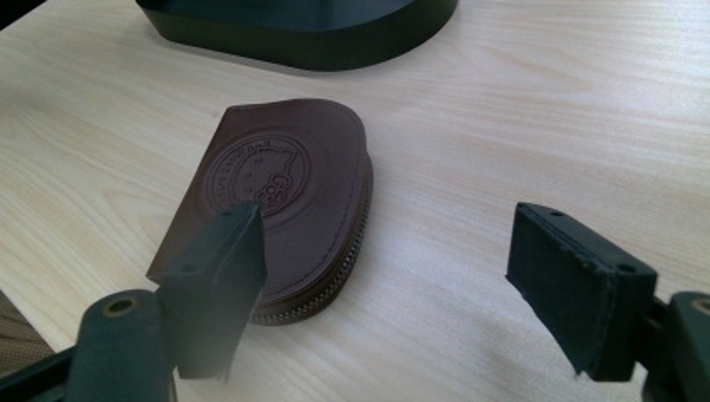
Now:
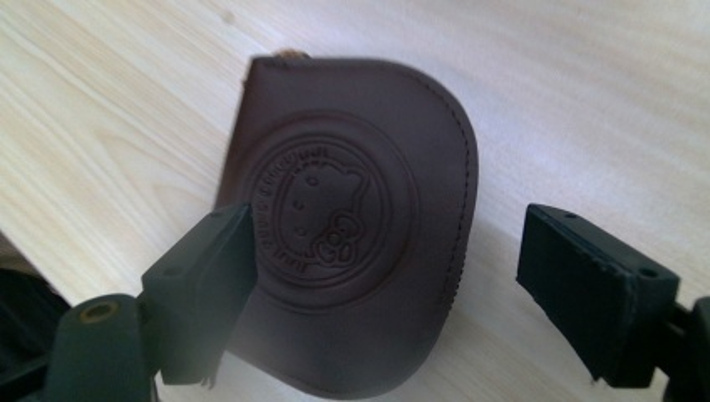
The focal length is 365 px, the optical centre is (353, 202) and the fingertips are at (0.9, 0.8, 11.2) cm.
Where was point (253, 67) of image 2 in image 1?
[226, 113]
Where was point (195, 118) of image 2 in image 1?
[181, 170]
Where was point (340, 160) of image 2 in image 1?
[278, 146]
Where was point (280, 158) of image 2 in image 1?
[237, 151]
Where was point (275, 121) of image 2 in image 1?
[234, 136]
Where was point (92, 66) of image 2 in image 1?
[112, 153]
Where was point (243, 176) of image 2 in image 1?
[209, 169]
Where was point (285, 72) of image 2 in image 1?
[246, 111]
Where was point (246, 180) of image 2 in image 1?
[211, 169]
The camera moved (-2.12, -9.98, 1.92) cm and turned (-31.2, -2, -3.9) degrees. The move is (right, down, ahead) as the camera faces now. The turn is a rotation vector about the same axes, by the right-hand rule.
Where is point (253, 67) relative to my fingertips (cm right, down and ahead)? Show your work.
Match in image 1: (226, 113)
Lens distortion: small
With the camera's turn undone = (226, 113) rotated by (31.2, 2, 3.9) degrees = (213, -171)
Disparity in y = -171 - 67 = -238 px
Pixels from centre = -171 - 202 = -373 px
Depth = (focal length * move down - pixels from centre * move ahead) / disparity = (365 * (-9.98) - (-373) * 1.92) / (-238) = (-3642.7 - (-716.16)) / (-238) = -2926.54 / (-238) = 12.3 cm
Right of the camera = (x - centre x) * depth / focal length = (253 - 353) * 12.3 / 365 = -3.4 cm
Down from the camera = (y - centre y) * depth / focal length = (67 - 202) * 12.3 / 365 = -4.5 cm
Offset = (right, down, depth) - fingertips = (-3.4, -4.5, 12.3) - (0.9, 0.8, 11.2) = (-4.3, -5.3, 1.1) cm
Is that point where the fingertips would close? no
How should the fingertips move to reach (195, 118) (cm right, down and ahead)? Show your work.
Match in image 1: (181, 170)
Lens distortion: small
With the camera's turn undone = (181, 170) rotated by (31.2, 2, 3.9) degrees = (168, -78)
Disparity in y = -78 - 118 = -196 px
Pixels from centre = -78 - 202 = -280 px
Depth = (focal length * move down - pixels from centre * move ahead) / disparity = (365 * (-9.98) - (-280) * 1.92) / (-196) = (-3642.7 - (-537.6)) / (-196) = -3105.1 / (-196) = 15.8 cm
Right of the camera = (x - centre x) * depth / focal length = (195 - 353) * 15.8 / 365 = -6.8 cm
Down from the camera = (y - centre y) * depth / focal length = (118 - 202) * 15.8 / 365 = -3.6 cm
Offset = (right, down, depth) - fingertips = (-6.8, -3.6, 15.8) - (0.9, 0.8, 11.2) = (-7.7, -4.4, 4.6) cm
Is that point where the fingertips would close? no
